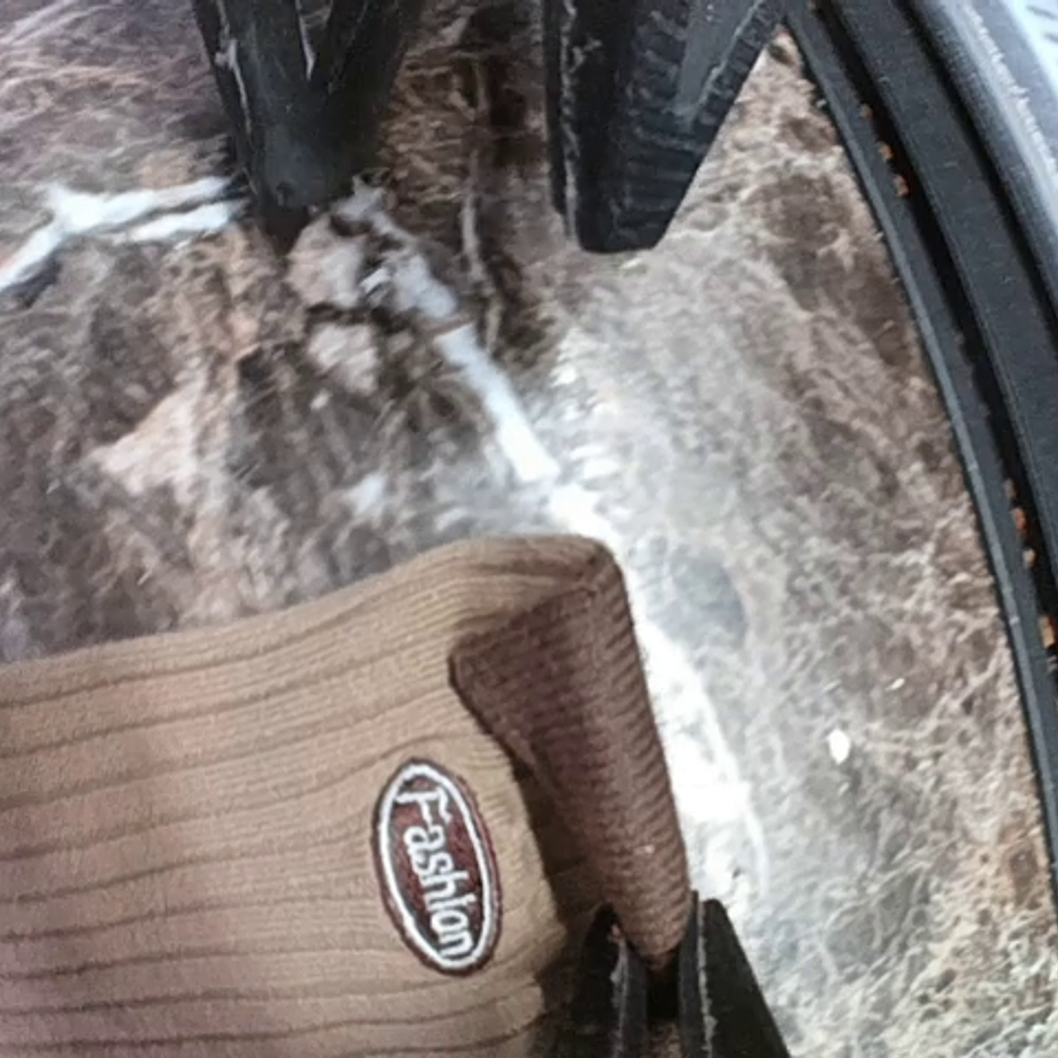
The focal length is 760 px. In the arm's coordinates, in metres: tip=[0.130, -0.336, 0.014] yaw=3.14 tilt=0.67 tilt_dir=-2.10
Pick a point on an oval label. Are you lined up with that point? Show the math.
Oval label: pixel (435, 860)
Spot straight below the gripper: (647, 918)
Error right in the picture ≈ -0.030 m
Error up in the picture ≈ 0.013 m
Picture right, in the arm's axes = (cos(yaw), sin(yaw)) = (cos(3.14), sin(3.14)) = (-1.000, 0.002)
Picture up, in the arm's axes = (-sin(yaw), cos(yaw)) = (-0.002, -1.000)
Move = error right * picture right + error up * picture up = -0.030 * (-1.000, 0.002) + 0.013 * (-0.002, -1.000) = (0.030, -0.013) m
Goal = tip + move = (0.130, -0.336) + (0.030, -0.013) = (0.160, -0.349) m
Distance to move = sqrt(0.030^2 + (-0.013)^2) = 0.033 m
Lined up (within 0.02 m)? 0.033 >= 0.02, so no
